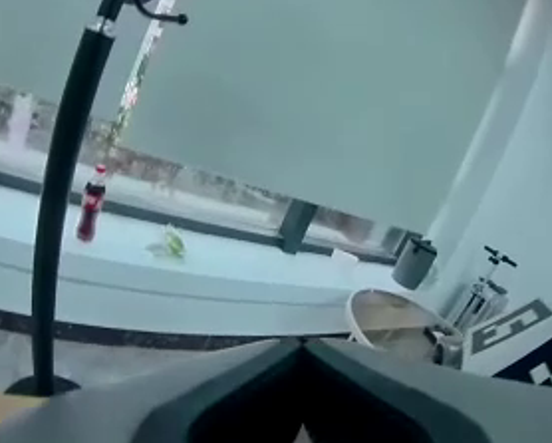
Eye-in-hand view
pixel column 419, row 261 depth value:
1.82 m
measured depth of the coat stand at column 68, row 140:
0.47 m
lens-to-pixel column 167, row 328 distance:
1.24 m
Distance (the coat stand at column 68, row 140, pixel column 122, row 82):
0.61 m
